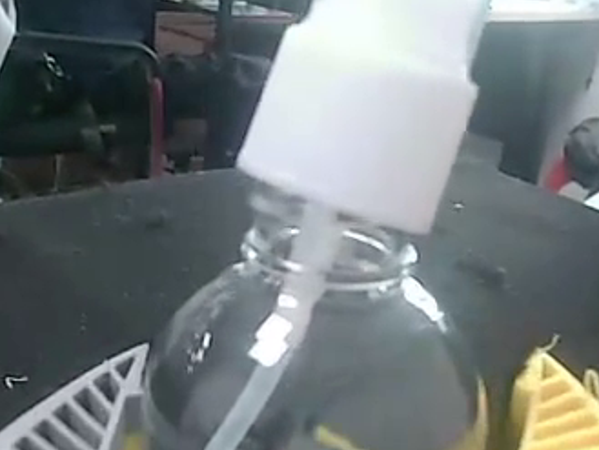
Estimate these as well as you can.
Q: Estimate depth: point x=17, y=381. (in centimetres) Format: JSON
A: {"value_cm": 24}
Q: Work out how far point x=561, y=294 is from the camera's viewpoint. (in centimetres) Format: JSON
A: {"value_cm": 35}
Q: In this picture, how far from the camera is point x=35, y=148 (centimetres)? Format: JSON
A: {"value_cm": 169}
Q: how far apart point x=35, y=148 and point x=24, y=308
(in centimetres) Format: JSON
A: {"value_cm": 150}
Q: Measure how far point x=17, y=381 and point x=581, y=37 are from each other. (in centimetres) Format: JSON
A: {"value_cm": 209}
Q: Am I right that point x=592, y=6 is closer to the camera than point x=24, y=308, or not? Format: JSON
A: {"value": false}
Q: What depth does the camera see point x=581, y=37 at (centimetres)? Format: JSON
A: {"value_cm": 211}
